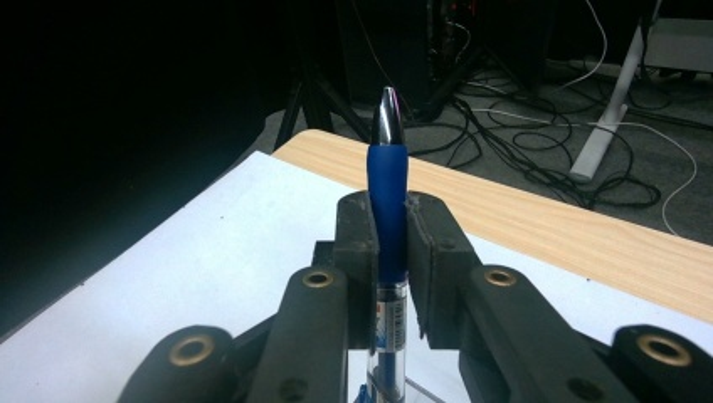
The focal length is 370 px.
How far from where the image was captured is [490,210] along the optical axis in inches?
14.86

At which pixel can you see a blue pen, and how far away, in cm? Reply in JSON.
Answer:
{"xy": [387, 168], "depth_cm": 9.8}

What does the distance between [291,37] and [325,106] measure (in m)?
0.306

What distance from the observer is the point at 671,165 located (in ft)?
4.001

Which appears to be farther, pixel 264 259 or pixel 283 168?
pixel 283 168

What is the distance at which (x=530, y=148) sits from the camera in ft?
4.574

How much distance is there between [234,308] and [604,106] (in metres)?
1.697

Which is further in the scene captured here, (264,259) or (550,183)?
(550,183)

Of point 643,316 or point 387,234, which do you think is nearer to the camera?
point 387,234

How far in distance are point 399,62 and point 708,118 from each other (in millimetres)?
1159

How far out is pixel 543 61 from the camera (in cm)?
130.1

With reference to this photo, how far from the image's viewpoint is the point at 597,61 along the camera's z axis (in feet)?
5.165

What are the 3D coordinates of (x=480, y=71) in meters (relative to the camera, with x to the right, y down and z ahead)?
(0.636, -0.664, 1.864)

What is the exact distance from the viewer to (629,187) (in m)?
1.184

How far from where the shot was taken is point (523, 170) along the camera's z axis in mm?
1314

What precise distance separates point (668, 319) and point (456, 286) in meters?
0.273

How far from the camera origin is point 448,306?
0.254ft

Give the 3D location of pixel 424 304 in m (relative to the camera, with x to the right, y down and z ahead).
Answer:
(0.015, 0.023, 0.081)
